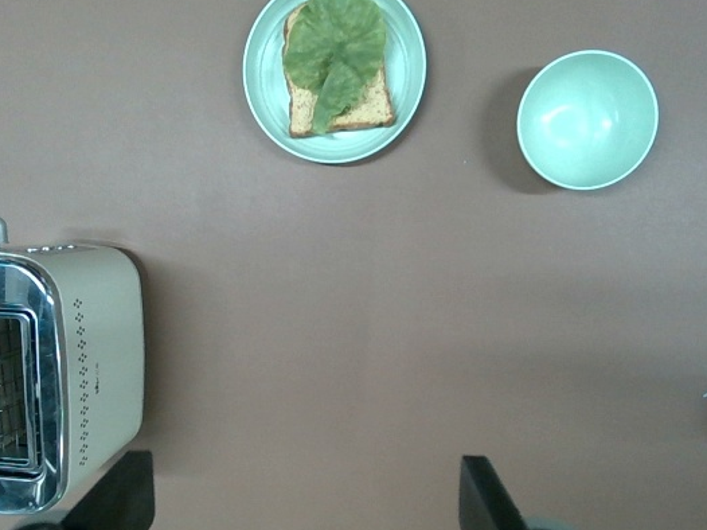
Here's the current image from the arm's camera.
lateral delta fingertips to the toaster at column 47, row 314
Give it in cm.
left: 25.1
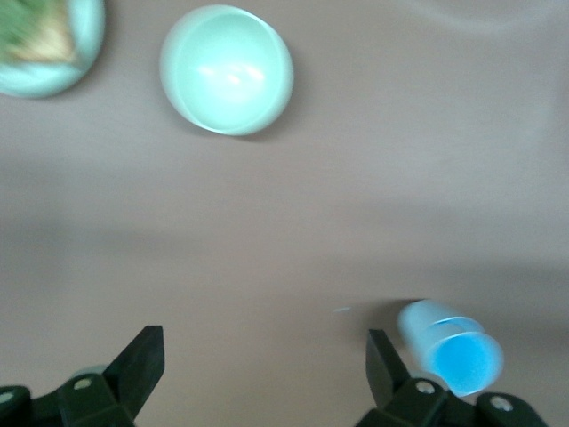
lateral delta fingertips to the blue cup at column 451, row 347
Give it in cm.
right: 20.9
